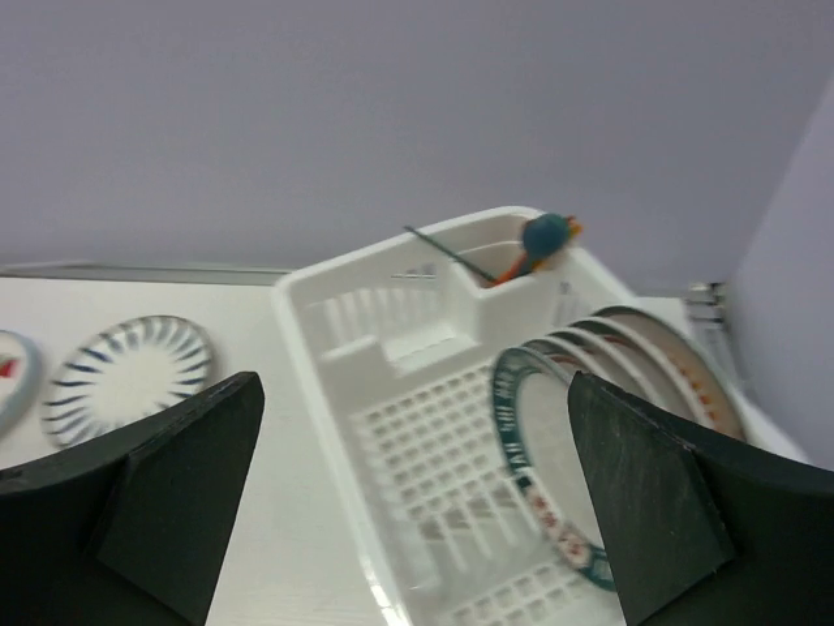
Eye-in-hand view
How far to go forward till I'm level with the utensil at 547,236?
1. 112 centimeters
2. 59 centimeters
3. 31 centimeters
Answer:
3
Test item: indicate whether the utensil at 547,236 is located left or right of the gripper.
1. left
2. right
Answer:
2
